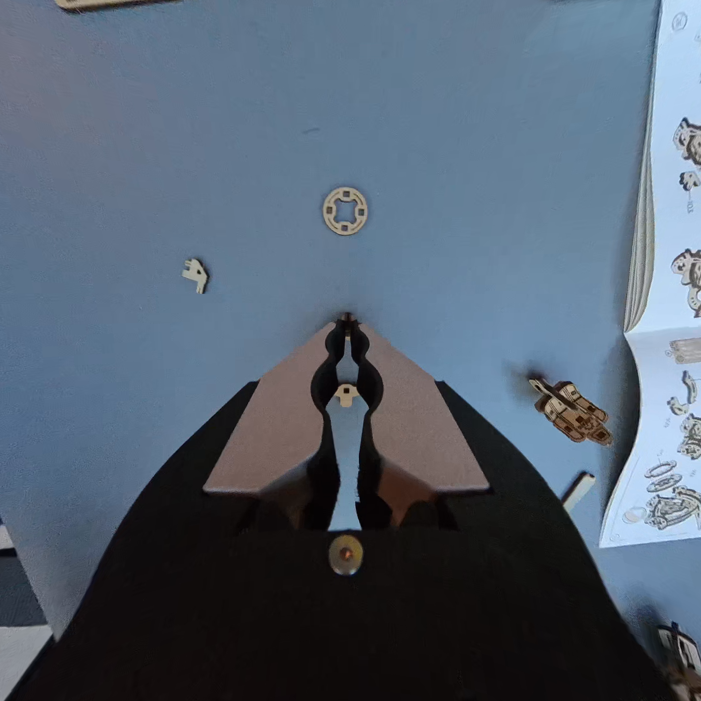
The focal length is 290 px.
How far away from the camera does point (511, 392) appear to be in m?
0.172

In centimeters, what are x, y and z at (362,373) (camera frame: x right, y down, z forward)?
(0.4, 0.8, 10.8)

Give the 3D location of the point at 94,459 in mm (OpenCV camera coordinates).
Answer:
(-153, 65, 176)

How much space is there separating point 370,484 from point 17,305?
0.204 m

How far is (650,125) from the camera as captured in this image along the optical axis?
0.457 ft

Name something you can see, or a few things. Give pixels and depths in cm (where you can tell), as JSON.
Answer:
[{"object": "wooden stick", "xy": [578, 489], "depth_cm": 18.5}, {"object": "booklet", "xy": [675, 265], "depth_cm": 14.6}, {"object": "sub-assembly", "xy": [573, 411]}, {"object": "wooden ring", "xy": [345, 211]}]

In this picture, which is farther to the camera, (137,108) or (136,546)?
(137,108)

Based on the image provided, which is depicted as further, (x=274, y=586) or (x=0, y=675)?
(x=0, y=675)

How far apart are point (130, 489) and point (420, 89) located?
26.9 centimetres

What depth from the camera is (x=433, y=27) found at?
131 mm

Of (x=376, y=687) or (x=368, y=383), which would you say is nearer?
(x=376, y=687)

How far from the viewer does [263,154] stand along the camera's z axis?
0.461 ft

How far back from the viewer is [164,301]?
0.510 ft

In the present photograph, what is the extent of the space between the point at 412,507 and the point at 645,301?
176mm

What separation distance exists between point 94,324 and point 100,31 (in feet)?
0.430

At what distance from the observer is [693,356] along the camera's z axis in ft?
0.522

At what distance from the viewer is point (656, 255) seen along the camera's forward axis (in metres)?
0.145

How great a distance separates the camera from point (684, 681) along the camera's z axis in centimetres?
19.1
